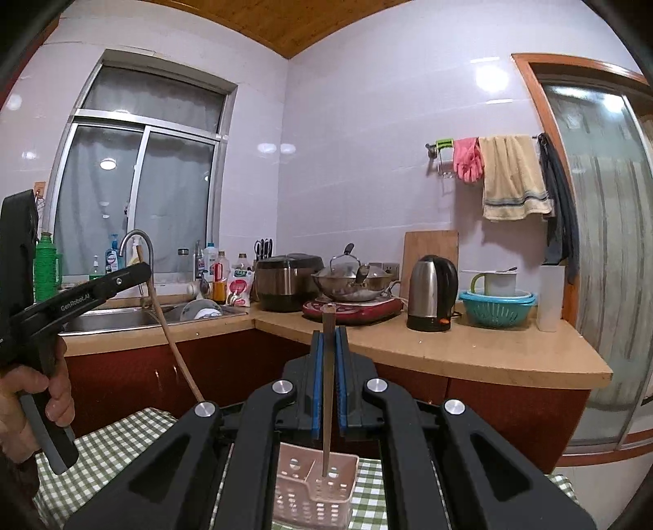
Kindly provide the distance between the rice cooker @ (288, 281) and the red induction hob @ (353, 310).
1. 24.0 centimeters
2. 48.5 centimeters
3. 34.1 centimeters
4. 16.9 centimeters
3
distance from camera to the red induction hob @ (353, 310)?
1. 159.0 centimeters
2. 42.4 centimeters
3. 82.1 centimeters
3
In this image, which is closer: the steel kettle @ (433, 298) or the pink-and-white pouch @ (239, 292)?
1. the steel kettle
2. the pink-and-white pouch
1
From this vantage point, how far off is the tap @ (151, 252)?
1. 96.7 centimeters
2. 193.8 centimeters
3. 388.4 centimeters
1
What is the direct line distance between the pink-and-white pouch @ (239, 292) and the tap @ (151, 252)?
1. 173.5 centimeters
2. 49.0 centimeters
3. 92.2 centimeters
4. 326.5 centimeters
2
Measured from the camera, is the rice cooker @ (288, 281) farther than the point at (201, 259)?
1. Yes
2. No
2
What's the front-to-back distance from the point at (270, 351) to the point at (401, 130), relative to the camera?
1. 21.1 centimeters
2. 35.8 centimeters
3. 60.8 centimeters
1
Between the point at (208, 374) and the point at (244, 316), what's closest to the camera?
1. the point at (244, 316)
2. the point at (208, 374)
2
